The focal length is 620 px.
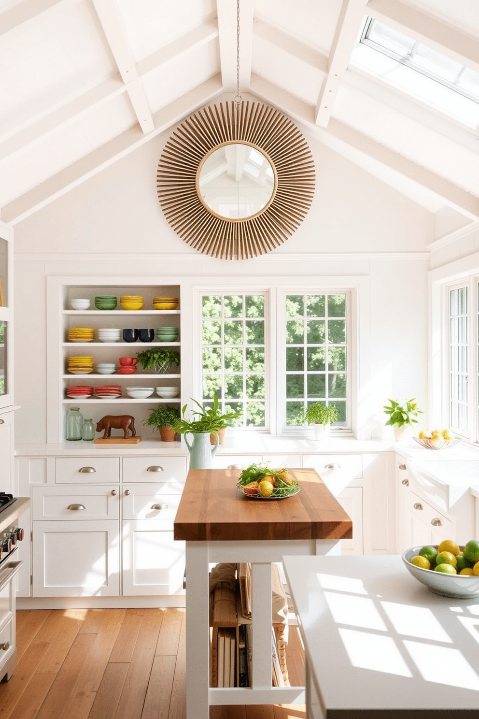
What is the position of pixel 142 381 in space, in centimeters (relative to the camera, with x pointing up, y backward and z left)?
(-16, -464, 73)

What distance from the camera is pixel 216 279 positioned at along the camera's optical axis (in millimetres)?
4430

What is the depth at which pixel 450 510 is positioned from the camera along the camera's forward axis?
307 cm

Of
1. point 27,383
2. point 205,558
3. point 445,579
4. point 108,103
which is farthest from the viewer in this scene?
point 27,383

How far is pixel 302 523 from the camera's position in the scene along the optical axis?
245cm

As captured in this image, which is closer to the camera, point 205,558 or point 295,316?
point 205,558

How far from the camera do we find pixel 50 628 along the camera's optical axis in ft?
12.6

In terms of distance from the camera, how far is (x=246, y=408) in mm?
4680

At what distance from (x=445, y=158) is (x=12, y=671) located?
3.62 metres

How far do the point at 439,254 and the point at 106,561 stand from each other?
308cm

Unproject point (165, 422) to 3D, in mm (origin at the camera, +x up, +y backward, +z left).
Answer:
(-444, -4387, 526)

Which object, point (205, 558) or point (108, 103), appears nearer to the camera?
point (205, 558)

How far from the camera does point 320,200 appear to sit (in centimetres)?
447

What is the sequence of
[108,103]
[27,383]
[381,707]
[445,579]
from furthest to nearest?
[27,383] > [108,103] > [445,579] > [381,707]

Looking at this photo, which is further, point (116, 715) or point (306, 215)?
point (306, 215)

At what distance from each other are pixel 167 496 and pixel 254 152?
2.44 metres

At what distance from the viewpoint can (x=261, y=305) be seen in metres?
4.68

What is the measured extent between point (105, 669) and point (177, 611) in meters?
0.85

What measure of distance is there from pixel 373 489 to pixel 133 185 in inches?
107

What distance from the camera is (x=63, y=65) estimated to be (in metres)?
3.01

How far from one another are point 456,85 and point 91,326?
9.65 feet

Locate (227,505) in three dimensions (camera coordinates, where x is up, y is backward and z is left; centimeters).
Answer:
(-65, -274, 5)

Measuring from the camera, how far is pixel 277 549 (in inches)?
100
